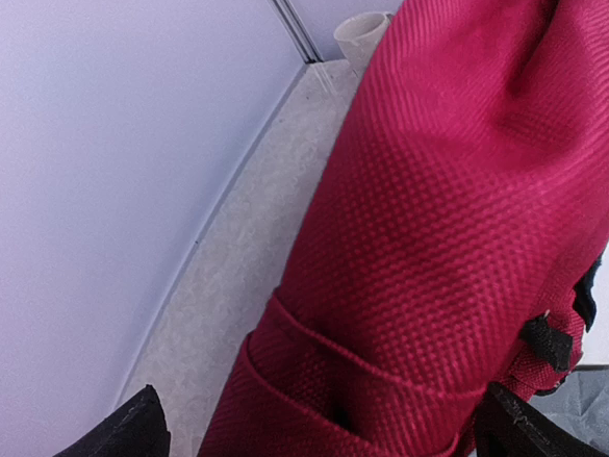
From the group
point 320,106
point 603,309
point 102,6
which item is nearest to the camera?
point 603,309

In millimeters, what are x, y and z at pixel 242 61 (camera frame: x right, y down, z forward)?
(-130, -341, 696)

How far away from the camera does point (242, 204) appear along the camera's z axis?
2.079 feet

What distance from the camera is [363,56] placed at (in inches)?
20.99

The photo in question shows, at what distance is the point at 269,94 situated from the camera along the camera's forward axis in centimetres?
77.1

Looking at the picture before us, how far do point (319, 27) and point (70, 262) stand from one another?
725mm

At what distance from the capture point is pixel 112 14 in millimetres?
462

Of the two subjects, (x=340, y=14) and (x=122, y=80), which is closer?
(x=122, y=80)

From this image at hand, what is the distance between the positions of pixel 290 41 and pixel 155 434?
882 millimetres

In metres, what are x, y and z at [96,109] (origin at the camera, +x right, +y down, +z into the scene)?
(-0.315, -0.178, 0.475)

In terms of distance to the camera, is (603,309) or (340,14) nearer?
(603,309)

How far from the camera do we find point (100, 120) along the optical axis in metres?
0.485

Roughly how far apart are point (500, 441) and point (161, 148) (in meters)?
0.615

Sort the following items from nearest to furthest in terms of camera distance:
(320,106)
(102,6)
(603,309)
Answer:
1. (603,309)
2. (102,6)
3. (320,106)

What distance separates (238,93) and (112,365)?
564 mm

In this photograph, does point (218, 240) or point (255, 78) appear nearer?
point (218, 240)

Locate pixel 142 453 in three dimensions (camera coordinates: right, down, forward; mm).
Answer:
(-42, 58, 77)

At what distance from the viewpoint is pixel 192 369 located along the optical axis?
0.487 meters

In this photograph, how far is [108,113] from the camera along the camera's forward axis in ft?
1.620

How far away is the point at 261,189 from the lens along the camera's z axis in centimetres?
62.9

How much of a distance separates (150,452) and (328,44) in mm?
905

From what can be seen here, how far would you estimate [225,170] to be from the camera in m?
0.697

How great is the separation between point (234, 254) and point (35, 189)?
0.322m
